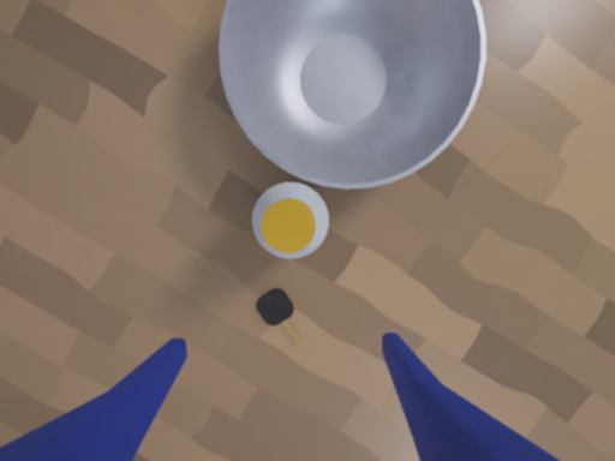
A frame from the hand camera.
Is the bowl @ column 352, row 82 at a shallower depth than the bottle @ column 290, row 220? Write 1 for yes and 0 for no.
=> 0
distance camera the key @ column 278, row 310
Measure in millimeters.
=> Roughly 306 mm.
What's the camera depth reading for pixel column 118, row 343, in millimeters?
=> Roughly 312 mm.
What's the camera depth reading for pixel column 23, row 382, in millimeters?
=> Roughly 315 mm.
